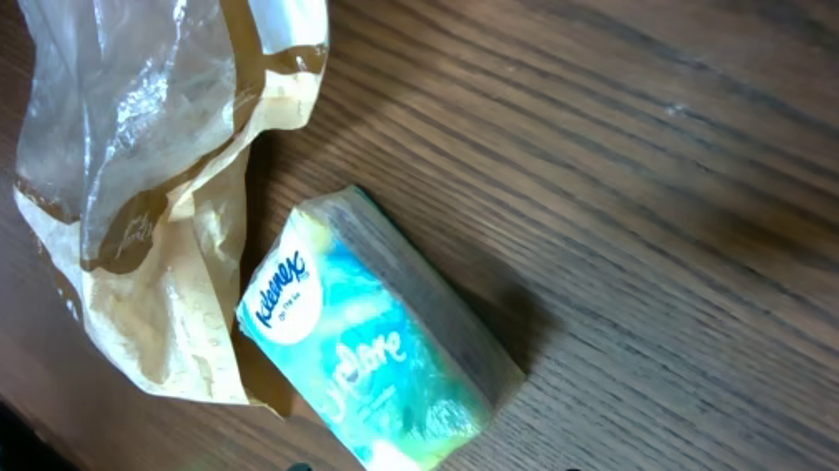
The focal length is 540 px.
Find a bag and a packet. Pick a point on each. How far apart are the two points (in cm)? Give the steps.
Bag: pixel (168, 75), depth: about 10.3 cm
Packet: pixel (353, 317), depth: about 13.9 cm
Gap across the image: about 5.6 cm
Depth gap = 13.9 - 10.3 = 3.6 cm
Total distance = sqrt(gap across the image^2 + depth gap^2) = sqrt(5.6^2 + 3.6^2) = 6.7 cm
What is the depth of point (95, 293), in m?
0.135
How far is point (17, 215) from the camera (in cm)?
26.7
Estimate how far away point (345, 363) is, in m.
0.146
